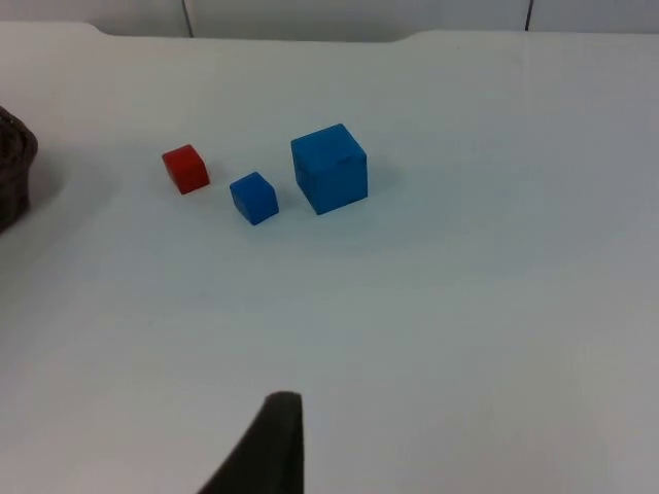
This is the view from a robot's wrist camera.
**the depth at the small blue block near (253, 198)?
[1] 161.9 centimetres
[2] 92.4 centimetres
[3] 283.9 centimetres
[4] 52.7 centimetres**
[4] 52.7 centimetres

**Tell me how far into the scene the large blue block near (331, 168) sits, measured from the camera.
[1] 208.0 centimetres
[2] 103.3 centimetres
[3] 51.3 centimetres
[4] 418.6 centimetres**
[3] 51.3 centimetres

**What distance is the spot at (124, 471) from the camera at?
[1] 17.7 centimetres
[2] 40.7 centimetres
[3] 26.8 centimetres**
[2] 40.7 centimetres

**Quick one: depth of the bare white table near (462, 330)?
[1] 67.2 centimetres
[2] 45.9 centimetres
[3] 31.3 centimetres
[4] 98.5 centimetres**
[2] 45.9 centimetres

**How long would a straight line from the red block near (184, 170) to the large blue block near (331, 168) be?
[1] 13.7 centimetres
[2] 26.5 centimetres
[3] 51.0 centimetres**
[1] 13.7 centimetres

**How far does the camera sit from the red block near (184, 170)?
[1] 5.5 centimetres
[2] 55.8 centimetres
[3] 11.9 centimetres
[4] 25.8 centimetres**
[2] 55.8 centimetres

